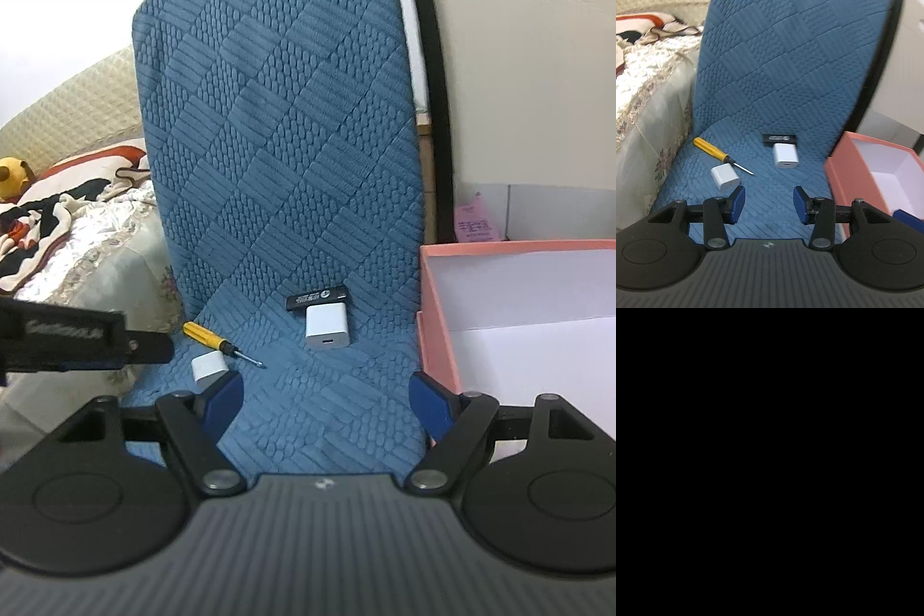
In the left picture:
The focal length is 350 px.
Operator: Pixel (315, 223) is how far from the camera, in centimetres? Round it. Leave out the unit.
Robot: 39
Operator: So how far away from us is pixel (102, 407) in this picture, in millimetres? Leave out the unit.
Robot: 77
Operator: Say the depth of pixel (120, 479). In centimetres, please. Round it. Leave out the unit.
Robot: 5
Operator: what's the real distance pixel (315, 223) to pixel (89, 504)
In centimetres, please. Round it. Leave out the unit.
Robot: 37
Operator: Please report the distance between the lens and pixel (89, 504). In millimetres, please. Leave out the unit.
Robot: 45
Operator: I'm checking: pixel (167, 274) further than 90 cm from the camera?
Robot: no
